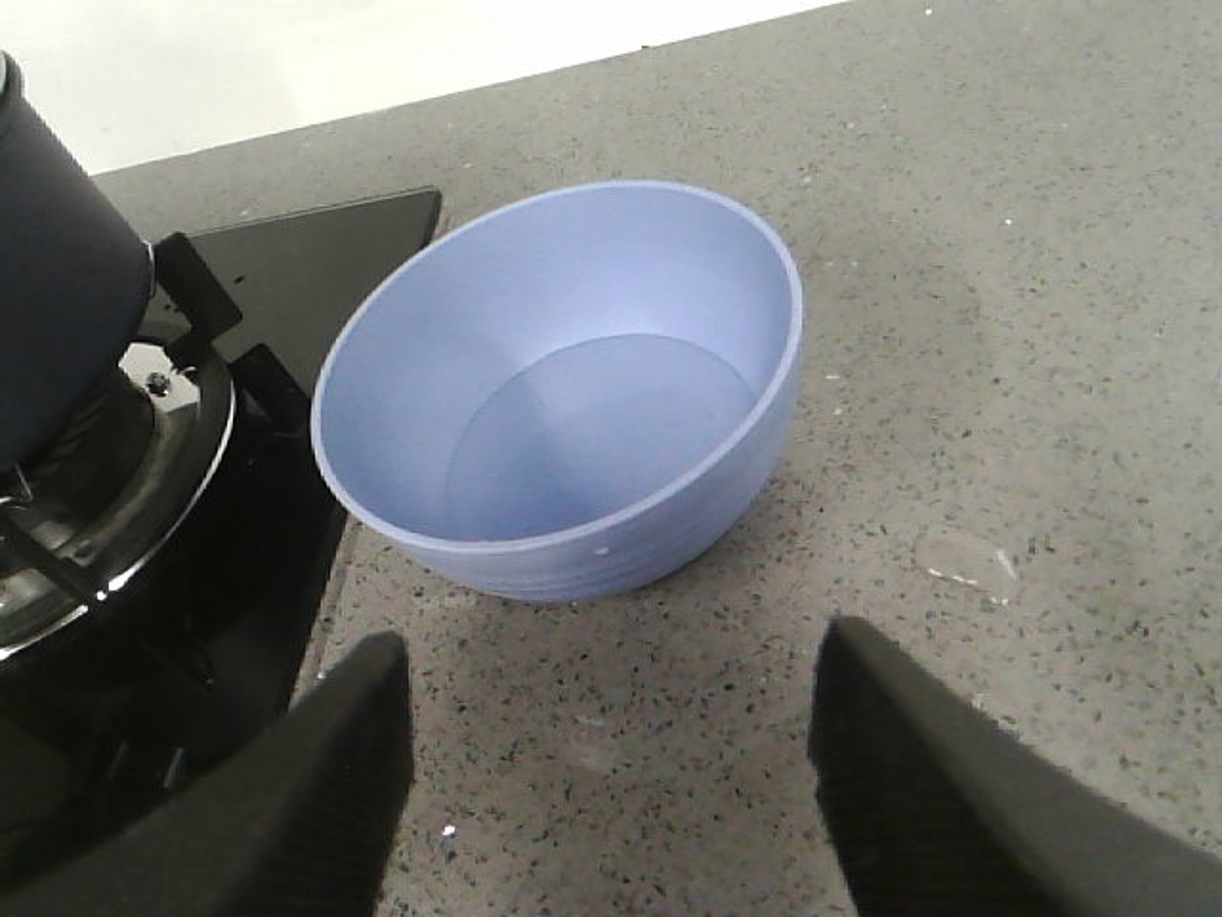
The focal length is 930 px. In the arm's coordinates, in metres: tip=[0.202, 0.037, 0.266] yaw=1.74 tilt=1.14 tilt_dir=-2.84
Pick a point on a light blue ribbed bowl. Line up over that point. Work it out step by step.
Light blue ribbed bowl: pixel (554, 405)
Where the gripper would land: below the image
Error right in the image ≈ -0.058 m
Error up in the image ≈ 0.187 m
Image right, in the arm's axes = (cos(yaw), sin(yaw)) = (cos(1.74), sin(1.74)) = (-0.168, 0.986)
Image up, in the arm's axes = (-sin(yaw), cos(yaw)) = (-0.986, -0.168)
Move = error right × image right + error up × image up = -0.058 × (-0.168, 0.986) + 0.187 × (-0.986, -0.168) = (-0.175, -0.089) m
Goal = tip + move = (0.202, 0.037) + (-0.175, -0.089) = (0.027, -0.052) m
Length of the move = √((-0.175)² + (-0.089)²) = 0.196 m
Lined up before the move (within 0.02 m)? 0.196 ≥ 0.02, so no
